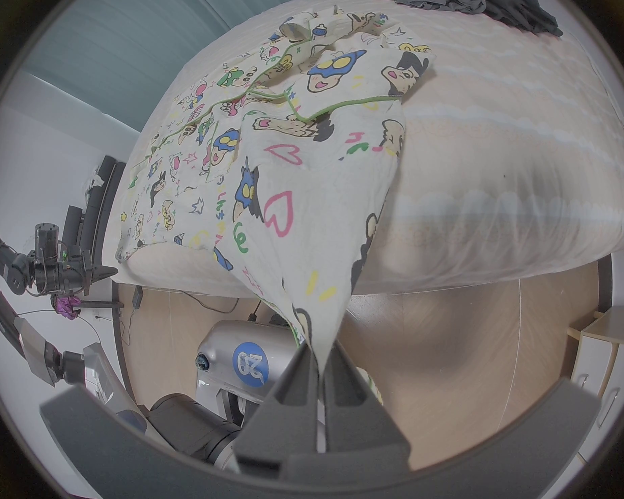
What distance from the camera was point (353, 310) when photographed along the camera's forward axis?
515 mm

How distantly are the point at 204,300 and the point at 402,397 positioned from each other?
2.915 feet

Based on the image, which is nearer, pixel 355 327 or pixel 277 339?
pixel 277 339

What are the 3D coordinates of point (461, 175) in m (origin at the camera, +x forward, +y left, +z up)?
(0.087, -0.098, 0.049)

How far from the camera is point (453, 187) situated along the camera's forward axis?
8.9cm

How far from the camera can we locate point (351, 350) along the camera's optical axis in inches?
18.89

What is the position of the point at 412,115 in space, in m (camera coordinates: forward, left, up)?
(0.100, -0.076, 0.101)

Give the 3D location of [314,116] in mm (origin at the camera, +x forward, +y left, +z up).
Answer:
(111, -1, 99)

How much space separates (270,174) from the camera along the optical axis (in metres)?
0.090

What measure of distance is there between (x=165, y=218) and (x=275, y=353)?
304 millimetres

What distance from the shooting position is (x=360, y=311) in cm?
50.7

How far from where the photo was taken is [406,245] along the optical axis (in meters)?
0.107

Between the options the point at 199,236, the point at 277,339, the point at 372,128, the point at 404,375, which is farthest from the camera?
the point at 404,375

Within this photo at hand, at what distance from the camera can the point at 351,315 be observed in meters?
0.513

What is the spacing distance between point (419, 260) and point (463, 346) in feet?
1.702

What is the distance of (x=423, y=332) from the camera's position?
0.417 m

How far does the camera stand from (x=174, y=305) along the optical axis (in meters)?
0.832

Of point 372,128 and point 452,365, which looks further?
point 452,365

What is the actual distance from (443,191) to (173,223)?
0.912 feet

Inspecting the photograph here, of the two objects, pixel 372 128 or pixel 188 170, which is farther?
pixel 188 170

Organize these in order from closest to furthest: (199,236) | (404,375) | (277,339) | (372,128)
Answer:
1. (372,128)
2. (199,236)
3. (277,339)
4. (404,375)

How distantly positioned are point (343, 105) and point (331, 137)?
0.116ft

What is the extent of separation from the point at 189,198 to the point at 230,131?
92 millimetres
